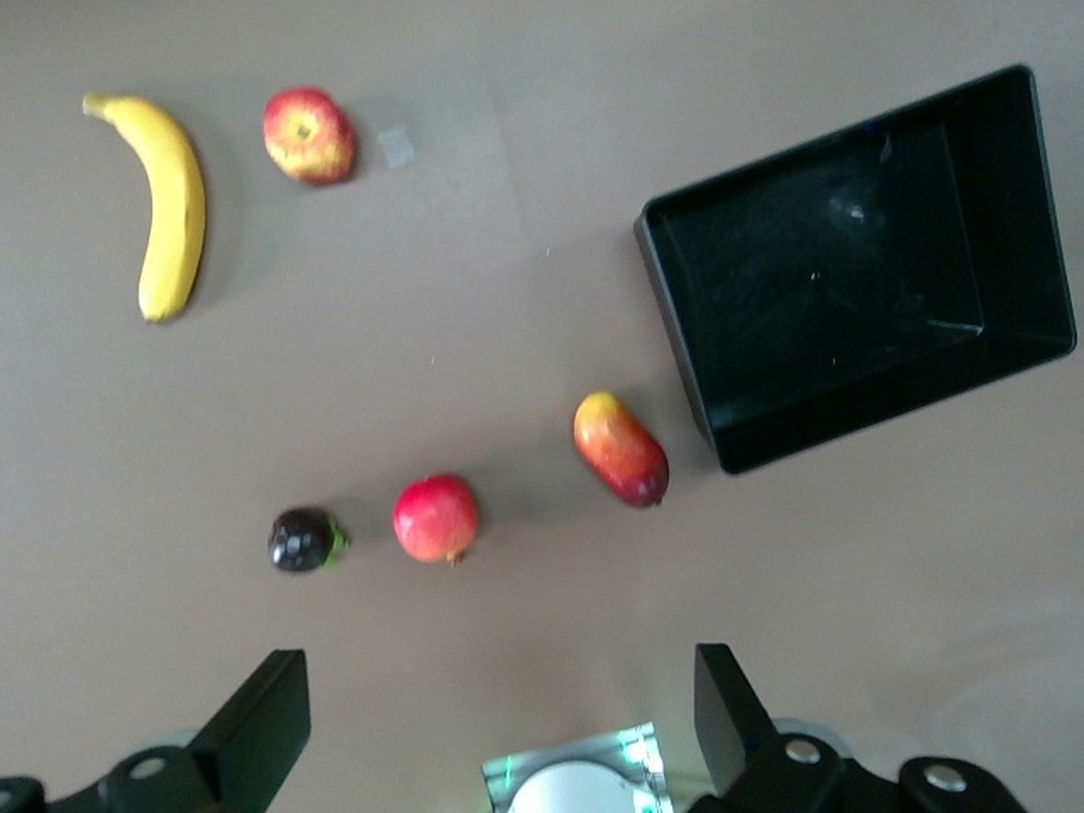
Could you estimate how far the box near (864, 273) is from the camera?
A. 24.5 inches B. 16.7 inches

A. 24.5 inches

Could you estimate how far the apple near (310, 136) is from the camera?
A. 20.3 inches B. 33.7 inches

A. 20.3 inches

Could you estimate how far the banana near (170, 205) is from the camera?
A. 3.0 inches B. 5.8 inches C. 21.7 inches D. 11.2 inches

C. 21.7 inches

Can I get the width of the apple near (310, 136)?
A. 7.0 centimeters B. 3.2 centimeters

A. 7.0 centimeters

